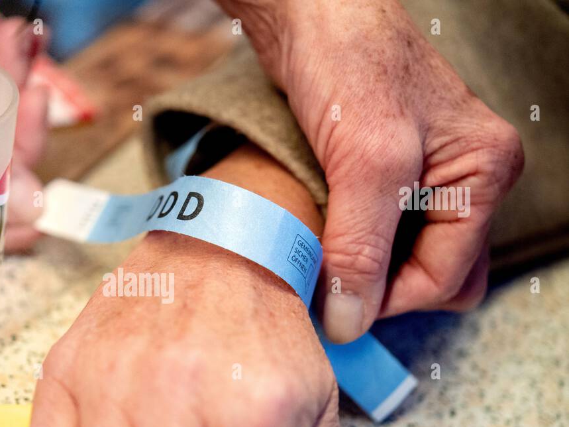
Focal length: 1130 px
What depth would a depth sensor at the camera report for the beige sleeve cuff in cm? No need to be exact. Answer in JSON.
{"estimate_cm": 48}
